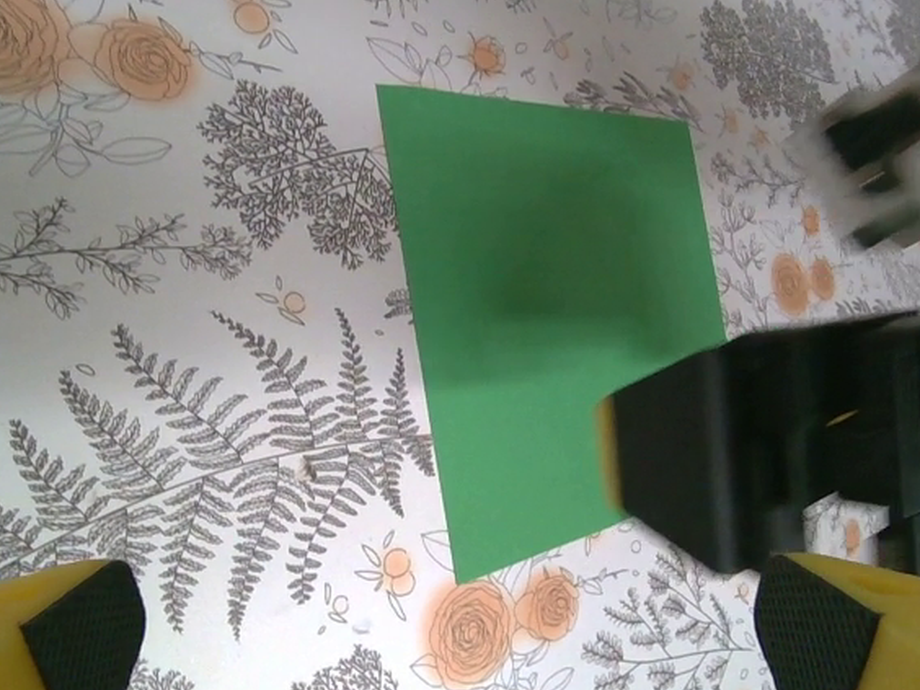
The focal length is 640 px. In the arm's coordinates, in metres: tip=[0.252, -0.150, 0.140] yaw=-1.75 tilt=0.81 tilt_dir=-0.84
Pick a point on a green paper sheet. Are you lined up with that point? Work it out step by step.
Green paper sheet: at (553, 237)
Spot straight below the gripper: (226, 520)
Offset right in the picture ~ 0.140 m
Offset up in the picture ~ 0.117 m
Picture right, in the arm's axes = (cos(yaw), sin(yaw)) = (cos(-1.75), sin(-1.75)) = (-0.178, -0.984)
Picture up, in the arm's axes = (-sin(yaw), cos(yaw)) = (0.984, -0.178)
Move = offset right * picture right + offset up * picture up = 0.140 * (-0.178, -0.984) + 0.117 * (0.984, -0.178) = (0.090, -0.159) m
Goal = tip + move = (0.252, -0.150) + (0.090, -0.159) = (0.342, -0.309) m
Distance to move = sqrt(0.090**2 + (-0.159)**2) = 0.183 m
Lined up (within 0.02 m)? 0.183 >= 0.02, so no
